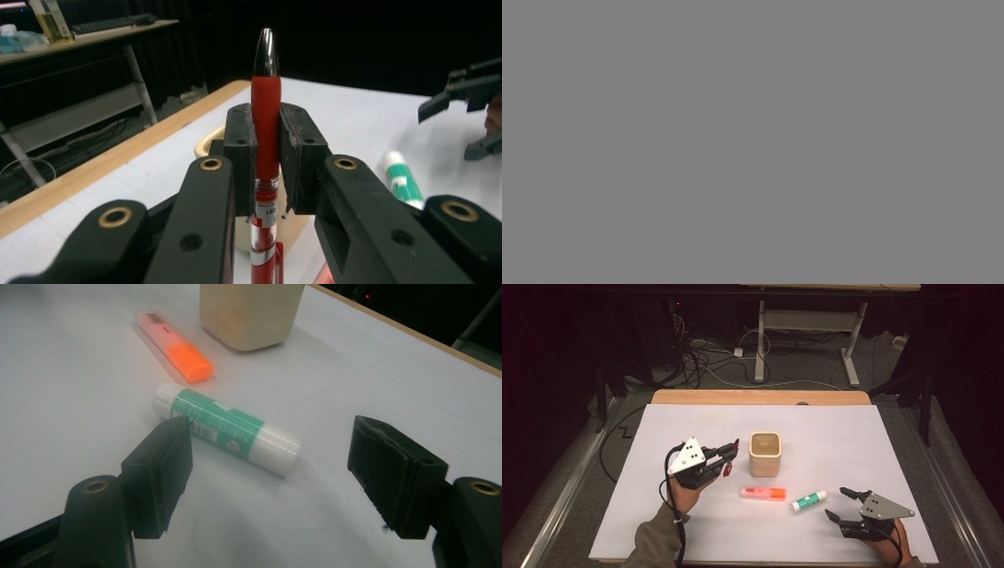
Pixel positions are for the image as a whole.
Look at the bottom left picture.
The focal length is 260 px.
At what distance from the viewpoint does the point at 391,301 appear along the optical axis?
1.554 meters

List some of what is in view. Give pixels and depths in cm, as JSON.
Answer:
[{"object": "glue stick", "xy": [229, 429], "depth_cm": 15.2}, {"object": "highlighter", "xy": [176, 347], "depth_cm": 21.8}, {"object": "cup", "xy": [251, 314], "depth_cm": 22.5}]

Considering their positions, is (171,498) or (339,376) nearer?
(171,498)

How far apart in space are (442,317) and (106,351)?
1.639 meters

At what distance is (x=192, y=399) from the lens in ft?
0.529

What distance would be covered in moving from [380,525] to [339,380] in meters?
0.148

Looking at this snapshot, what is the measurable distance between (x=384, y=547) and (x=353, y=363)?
20.1 centimetres

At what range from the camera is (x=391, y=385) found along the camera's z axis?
0.265 m

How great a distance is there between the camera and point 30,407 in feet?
0.546

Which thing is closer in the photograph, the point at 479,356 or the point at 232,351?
the point at 232,351

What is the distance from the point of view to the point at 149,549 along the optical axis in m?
0.119

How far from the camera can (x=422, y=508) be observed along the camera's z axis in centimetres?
7.1

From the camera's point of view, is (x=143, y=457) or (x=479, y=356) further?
(x=479, y=356)

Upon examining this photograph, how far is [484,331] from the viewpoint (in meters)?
1.242

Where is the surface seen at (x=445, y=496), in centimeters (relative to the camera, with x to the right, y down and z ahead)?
(5.1, 1.9, 6.7)

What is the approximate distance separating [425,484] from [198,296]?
356 millimetres

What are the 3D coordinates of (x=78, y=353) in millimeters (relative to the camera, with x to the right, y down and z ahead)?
(-145, -61, 215)

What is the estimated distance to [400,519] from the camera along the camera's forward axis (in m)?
0.075
